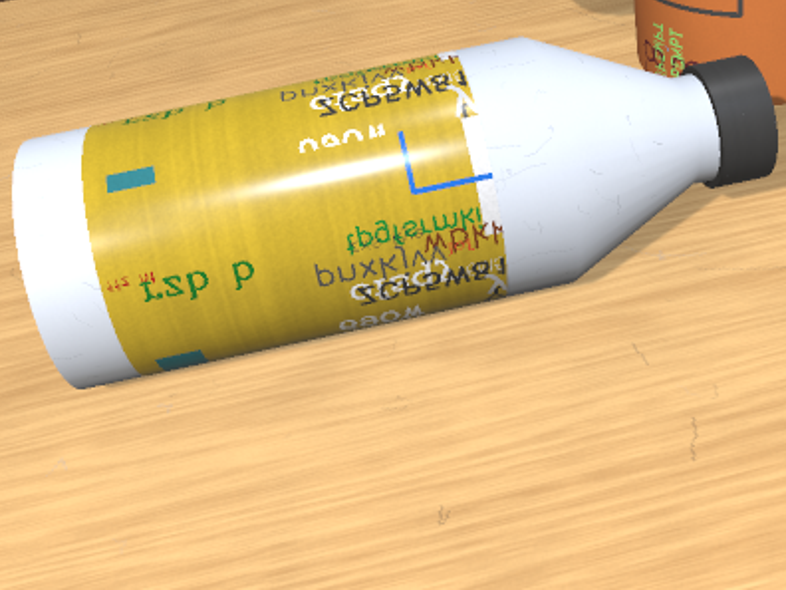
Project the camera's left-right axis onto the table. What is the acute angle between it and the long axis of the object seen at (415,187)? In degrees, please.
8
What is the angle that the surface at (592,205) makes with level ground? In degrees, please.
84
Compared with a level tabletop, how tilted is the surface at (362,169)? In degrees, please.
47
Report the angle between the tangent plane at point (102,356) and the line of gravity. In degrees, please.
16
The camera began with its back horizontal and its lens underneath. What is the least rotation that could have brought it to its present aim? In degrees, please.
53
